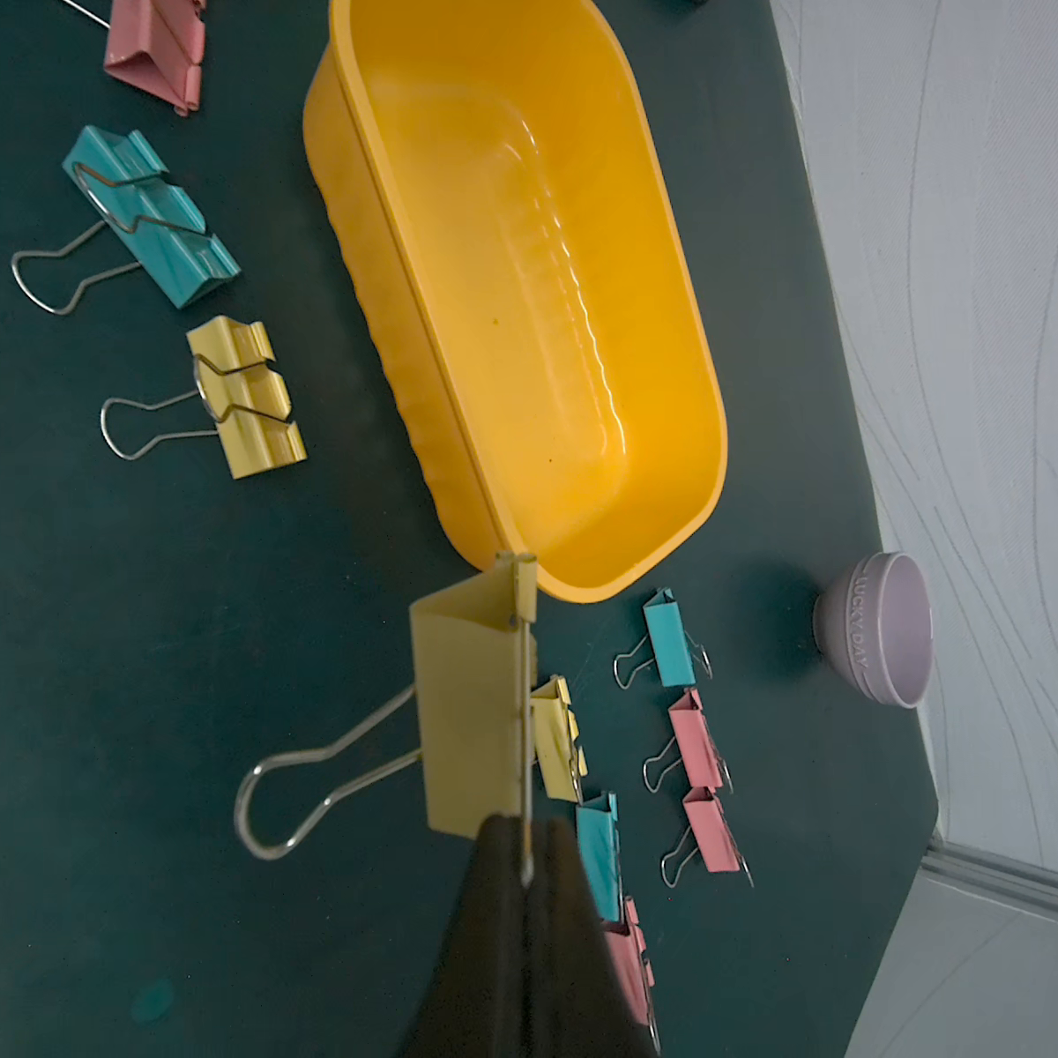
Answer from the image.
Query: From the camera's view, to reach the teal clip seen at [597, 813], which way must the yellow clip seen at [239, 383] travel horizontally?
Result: right
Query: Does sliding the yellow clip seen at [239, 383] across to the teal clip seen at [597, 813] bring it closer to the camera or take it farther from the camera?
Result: farther
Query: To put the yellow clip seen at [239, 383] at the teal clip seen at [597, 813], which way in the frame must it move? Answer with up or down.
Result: down
